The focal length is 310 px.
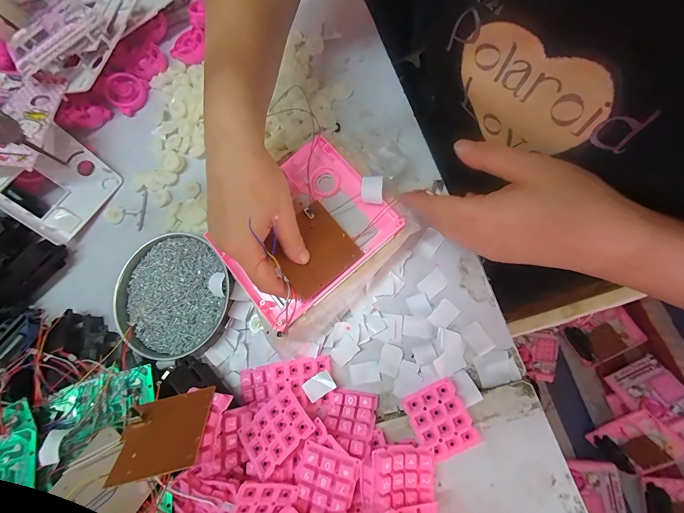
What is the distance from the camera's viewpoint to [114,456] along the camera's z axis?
0.266 meters

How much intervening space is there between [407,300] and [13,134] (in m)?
0.352

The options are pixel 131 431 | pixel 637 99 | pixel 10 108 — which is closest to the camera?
pixel 637 99

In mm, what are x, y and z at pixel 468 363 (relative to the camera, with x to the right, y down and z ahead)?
(123, 104, 299)

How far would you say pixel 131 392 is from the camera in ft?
0.970

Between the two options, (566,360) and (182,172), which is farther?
(566,360)

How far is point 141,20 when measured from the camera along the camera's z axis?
40.6 centimetres

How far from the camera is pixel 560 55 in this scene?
0.184 meters

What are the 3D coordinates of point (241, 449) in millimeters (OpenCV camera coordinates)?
(-94, 180, 288)

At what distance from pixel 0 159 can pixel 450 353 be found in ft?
1.729

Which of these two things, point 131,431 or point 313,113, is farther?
point 313,113

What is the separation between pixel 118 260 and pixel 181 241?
10.7 centimetres

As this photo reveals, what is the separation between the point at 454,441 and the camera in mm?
274

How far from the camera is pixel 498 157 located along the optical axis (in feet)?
0.701

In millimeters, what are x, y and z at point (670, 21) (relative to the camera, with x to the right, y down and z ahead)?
(160, -115, 150)

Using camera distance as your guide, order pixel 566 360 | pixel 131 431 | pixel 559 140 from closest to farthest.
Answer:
pixel 559 140
pixel 131 431
pixel 566 360

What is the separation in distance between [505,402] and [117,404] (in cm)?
36.3

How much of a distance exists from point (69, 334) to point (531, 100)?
49.7cm

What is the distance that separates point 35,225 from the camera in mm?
375

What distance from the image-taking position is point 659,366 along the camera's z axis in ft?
2.553

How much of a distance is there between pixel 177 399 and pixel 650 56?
409 mm

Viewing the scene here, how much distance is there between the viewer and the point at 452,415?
0.909 feet

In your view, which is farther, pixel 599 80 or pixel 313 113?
pixel 313 113
